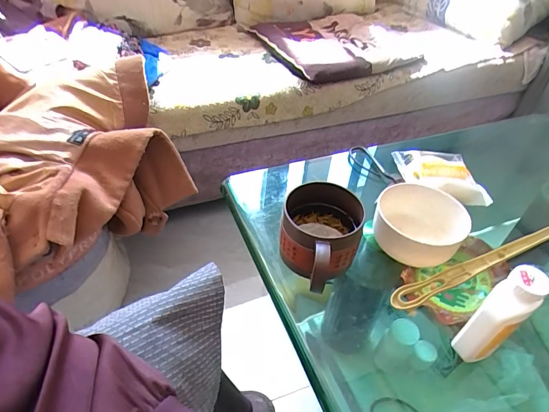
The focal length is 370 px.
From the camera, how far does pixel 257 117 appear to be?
0.925m

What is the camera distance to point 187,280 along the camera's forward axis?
1.281 feet

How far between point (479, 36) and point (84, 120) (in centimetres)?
122.6

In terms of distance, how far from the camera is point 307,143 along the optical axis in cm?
108.9

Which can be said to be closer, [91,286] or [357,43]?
[91,286]

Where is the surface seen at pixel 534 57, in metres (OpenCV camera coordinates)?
(0.831, -0.473, 1.200)

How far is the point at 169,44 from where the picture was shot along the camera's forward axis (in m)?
1.092

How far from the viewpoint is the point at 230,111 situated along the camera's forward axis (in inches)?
35.01

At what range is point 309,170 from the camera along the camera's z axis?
2.163 feet

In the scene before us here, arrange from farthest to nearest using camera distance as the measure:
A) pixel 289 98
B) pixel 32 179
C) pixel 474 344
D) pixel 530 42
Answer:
pixel 530 42
pixel 289 98
pixel 32 179
pixel 474 344

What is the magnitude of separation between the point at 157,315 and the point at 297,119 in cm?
73.9

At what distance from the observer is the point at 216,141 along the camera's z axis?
936 mm

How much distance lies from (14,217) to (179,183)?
0.952 ft

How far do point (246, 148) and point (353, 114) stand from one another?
1.061 feet

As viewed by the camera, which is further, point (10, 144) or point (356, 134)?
point (356, 134)

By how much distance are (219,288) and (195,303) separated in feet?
0.095

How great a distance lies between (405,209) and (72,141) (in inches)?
21.82

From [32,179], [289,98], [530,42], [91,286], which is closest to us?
[32,179]

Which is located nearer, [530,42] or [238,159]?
[238,159]

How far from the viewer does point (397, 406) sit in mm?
631

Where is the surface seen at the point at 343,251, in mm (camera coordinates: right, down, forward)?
(76, 51, 417)

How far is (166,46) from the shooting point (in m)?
1.107

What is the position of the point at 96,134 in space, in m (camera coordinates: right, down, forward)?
(-0.317, -0.128, 0.661)
